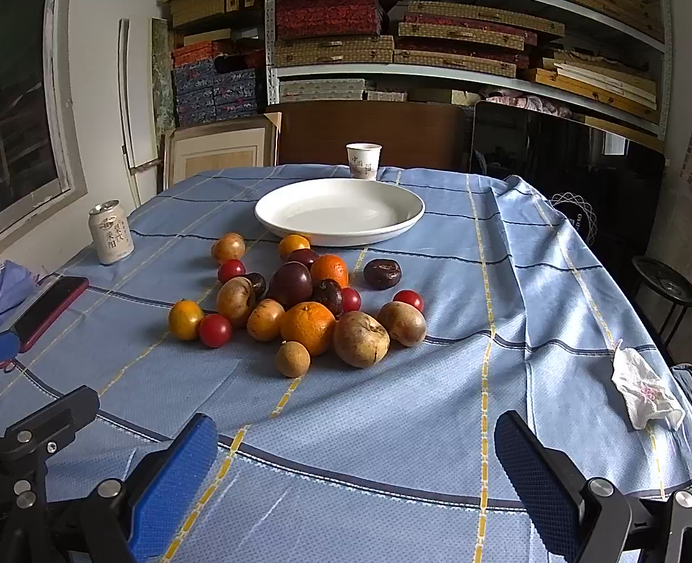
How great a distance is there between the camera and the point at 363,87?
1.41 m

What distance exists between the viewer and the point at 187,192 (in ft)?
2.40

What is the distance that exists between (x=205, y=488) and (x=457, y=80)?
1.68 metres

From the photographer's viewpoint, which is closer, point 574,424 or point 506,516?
point 506,516

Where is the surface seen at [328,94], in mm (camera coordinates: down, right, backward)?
(-879, -85, -1447)

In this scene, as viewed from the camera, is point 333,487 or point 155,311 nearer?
point 333,487

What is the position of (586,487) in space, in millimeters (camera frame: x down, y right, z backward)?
(47, 57, -56)

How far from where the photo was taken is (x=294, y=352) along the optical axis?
26.0cm

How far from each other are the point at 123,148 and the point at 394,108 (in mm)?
1301

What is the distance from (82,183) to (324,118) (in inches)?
45.27

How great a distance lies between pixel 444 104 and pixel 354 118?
40.3 cm

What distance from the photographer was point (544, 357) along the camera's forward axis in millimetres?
271

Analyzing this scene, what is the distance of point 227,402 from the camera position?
9.38 inches

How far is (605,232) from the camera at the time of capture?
1.25m

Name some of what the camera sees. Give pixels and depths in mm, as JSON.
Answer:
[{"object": "crumpled tissue", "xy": [646, 390], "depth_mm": 213}]

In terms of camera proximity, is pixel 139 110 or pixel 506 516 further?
pixel 139 110

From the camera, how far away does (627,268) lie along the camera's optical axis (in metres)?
1.26

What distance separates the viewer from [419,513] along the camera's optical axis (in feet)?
0.54
